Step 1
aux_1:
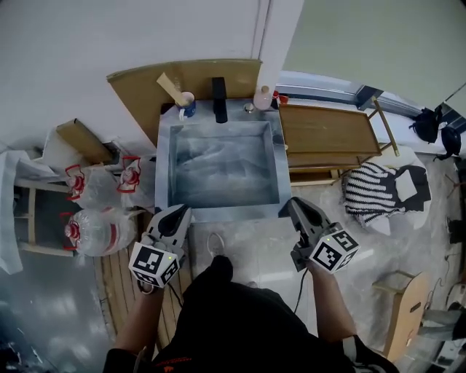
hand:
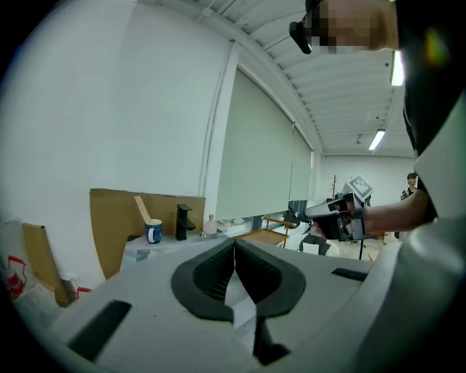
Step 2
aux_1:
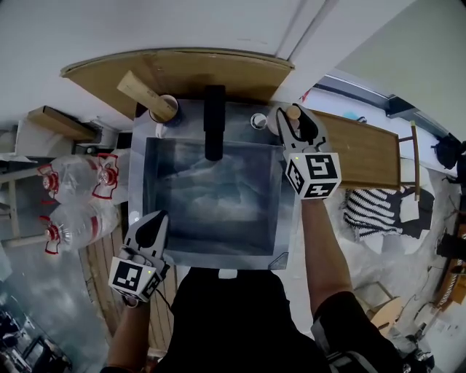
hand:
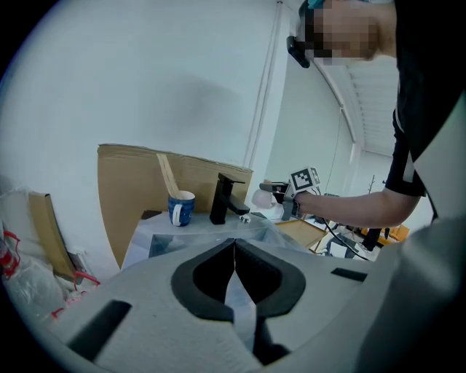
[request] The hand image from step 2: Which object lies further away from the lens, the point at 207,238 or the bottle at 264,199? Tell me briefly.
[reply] I think the bottle at 264,199.
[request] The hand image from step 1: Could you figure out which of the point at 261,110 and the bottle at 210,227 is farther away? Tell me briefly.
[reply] The point at 261,110 sits farther back.
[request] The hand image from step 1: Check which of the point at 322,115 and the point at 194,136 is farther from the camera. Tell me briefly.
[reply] The more distant is the point at 322,115.
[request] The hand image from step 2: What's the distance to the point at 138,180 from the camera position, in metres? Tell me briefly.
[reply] 0.31 m or so.
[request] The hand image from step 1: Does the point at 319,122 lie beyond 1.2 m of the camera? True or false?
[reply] True.
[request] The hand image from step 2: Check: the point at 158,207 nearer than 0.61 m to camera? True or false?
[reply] True.
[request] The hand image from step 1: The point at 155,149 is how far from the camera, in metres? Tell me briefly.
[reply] It's roughly 0.49 m from the lens.
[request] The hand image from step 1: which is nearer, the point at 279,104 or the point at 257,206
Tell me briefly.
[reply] The point at 257,206, by the look of it.
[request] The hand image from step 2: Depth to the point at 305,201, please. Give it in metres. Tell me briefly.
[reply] It's about 0.30 m away.
